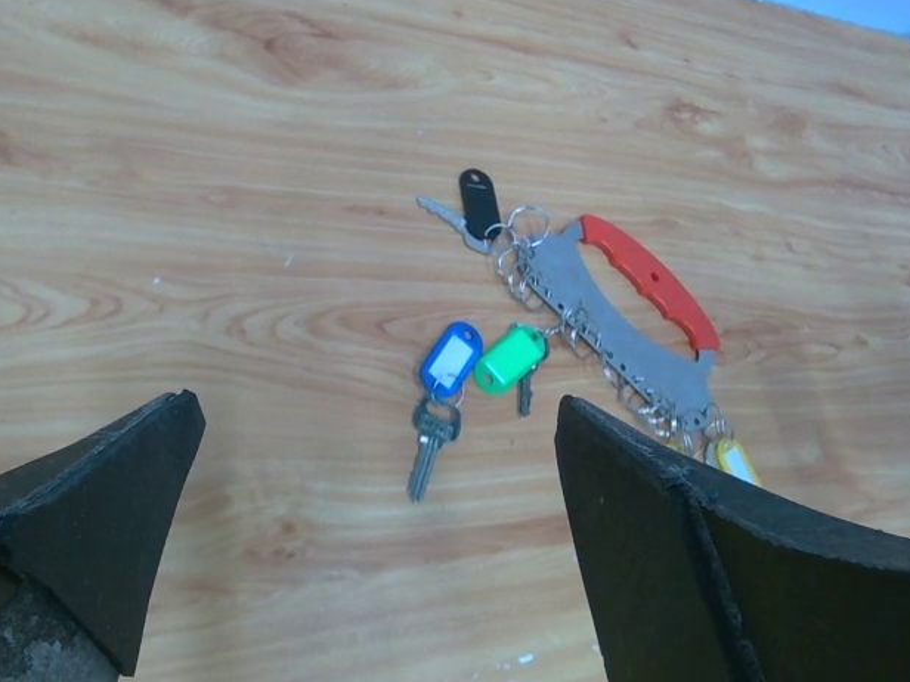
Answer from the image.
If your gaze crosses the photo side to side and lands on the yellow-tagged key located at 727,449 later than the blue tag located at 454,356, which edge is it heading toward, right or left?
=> right
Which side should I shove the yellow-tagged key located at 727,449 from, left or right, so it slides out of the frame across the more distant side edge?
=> right
